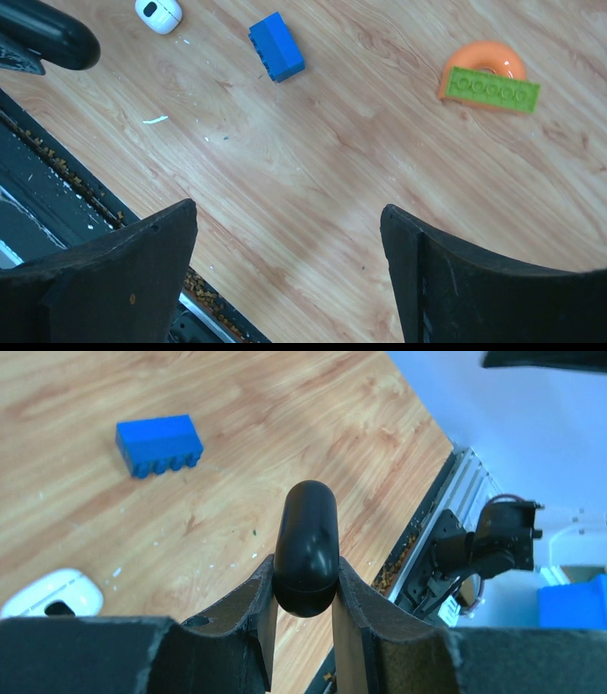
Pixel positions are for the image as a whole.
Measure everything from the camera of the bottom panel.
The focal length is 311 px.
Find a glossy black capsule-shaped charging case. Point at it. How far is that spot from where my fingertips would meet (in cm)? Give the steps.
Where the fingertips would meet: pixel (306, 562), depth: about 14.9 cm
Glossy black capsule-shaped charging case: pixel (306, 544), depth: about 11.6 cm
Ahead = object depth - fingertip depth = 11.6 - 14.9 = -3.3 cm
Right of the fingertips: about 0.1 cm
Down from the fingertips: about -1.0 cm
Total distance = sqrt(ahead^2 + right^2 + down^2) = sqrt((-3.3)^2 + 0.1^2 + (-1.0)^2) = 3.4 cm
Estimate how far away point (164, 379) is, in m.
0.328
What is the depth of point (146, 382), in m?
0.316
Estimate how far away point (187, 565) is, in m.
0.290
